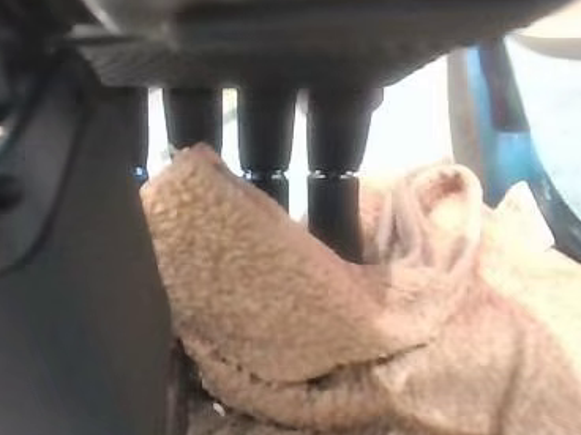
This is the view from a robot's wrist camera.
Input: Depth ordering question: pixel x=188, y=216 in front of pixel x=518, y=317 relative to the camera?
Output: Yes
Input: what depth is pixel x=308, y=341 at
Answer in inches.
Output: 3.8 inches
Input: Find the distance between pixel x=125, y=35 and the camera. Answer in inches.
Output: 2.1 inches
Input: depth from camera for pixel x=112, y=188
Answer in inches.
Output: 2.2 inches
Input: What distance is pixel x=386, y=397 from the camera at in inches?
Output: 4.0 inches
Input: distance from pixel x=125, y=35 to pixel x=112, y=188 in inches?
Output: 0.7 inches
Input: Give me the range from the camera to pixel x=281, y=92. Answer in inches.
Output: 4.1 inches
